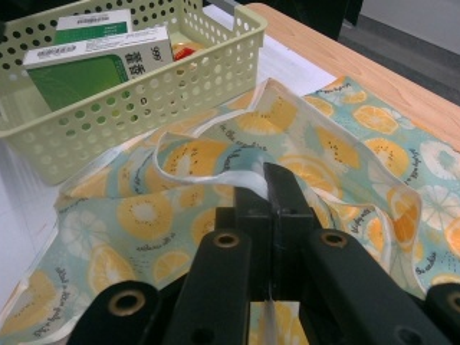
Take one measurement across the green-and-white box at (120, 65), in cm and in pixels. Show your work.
True size ≈ 13.6 cm
Edge pixels: (34, 81), (171, 56)
Size in the image = √((171 - 34)² + (81 - 56)²) = 139 px
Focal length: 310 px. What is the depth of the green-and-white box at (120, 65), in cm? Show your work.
Depth = focal length × true size / size in the image = 310 × 13.6 / 139 = 30.3 cm
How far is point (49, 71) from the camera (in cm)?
30.0
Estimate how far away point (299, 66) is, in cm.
44.0
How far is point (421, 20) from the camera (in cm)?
146.2
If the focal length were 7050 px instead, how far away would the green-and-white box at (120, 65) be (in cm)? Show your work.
Depth = focal length × true size / size in the image = 7050 × 13.6 / 139 = 689.8 cm
